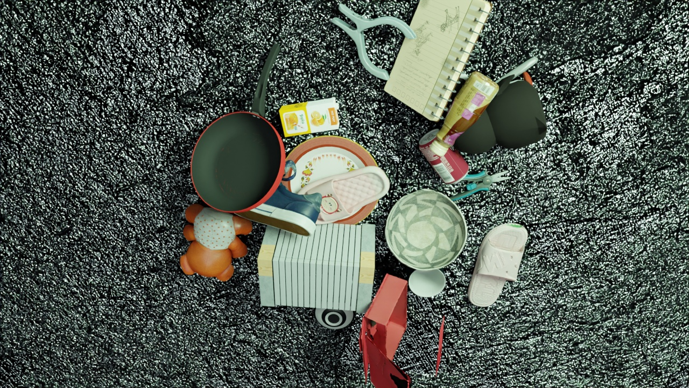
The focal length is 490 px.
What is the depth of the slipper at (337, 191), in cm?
108.9
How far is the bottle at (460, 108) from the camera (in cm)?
92.9
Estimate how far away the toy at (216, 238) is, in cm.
117.1
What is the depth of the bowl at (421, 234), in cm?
111.3
